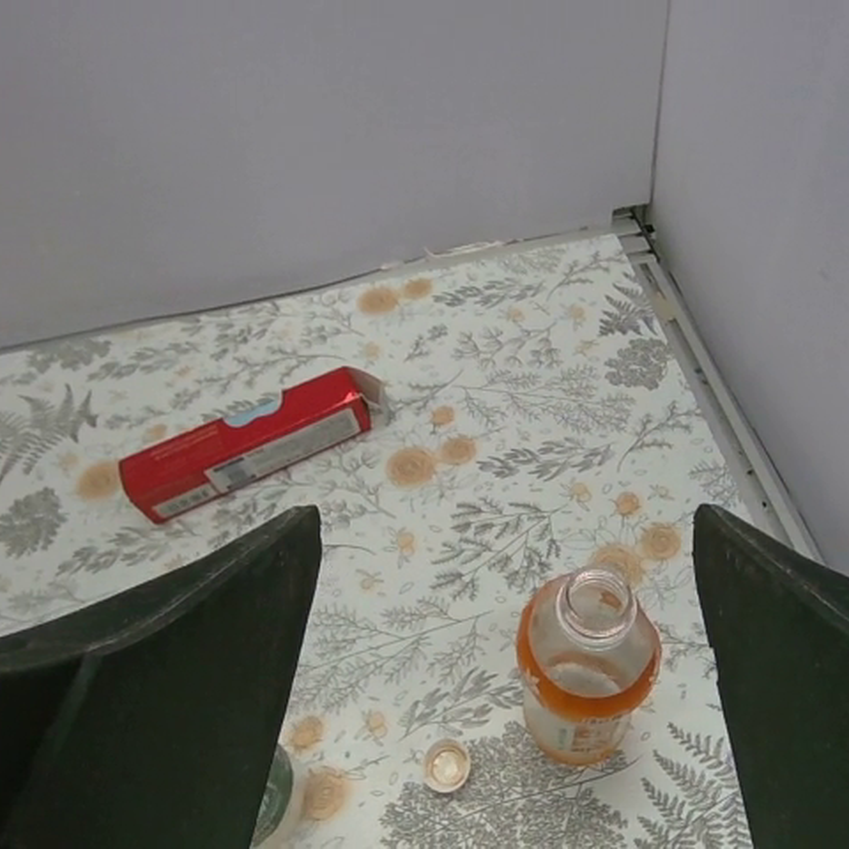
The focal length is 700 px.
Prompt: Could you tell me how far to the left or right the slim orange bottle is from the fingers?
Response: Right: 32 millimetres

